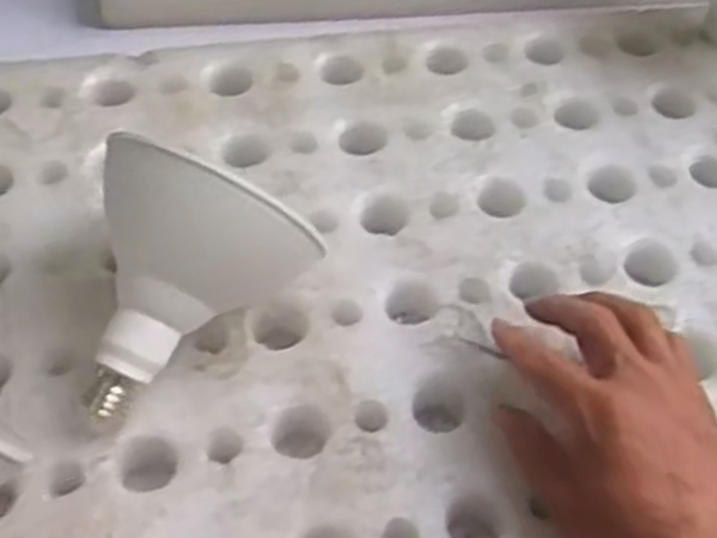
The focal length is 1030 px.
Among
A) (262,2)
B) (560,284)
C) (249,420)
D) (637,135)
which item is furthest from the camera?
(262,2)

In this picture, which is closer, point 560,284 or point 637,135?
point 560,284

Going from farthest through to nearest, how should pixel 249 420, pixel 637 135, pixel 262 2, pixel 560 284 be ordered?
pixel 262 2 → pixel 637 135 → pixel 560 284 → pixel 249 420

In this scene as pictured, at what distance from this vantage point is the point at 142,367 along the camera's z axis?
0.498 m

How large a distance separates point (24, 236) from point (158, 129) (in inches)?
3.95

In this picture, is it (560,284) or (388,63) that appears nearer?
(560,284)

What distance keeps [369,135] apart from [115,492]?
0.260m

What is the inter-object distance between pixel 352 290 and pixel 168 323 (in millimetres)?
105

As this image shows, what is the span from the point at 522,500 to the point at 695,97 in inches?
13.18

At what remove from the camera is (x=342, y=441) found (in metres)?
0.504

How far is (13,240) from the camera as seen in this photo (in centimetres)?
57.1

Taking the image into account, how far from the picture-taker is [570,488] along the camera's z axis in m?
0.456

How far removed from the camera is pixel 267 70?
26.13 inches

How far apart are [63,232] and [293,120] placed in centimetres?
15.2

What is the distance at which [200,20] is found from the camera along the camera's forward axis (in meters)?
0.721

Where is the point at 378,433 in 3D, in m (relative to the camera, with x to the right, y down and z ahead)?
(0.011, 0.079, 0.513)

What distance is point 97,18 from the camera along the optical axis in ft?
2.358

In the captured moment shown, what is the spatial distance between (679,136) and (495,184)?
0.451 ft

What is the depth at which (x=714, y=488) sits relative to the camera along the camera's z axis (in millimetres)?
444

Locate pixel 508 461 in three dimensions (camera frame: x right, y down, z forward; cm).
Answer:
(7.2, 9.1, 49.9)

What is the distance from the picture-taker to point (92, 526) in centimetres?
47.9

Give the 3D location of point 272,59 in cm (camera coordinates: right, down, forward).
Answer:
(-5.6, -13.7, 67.0)
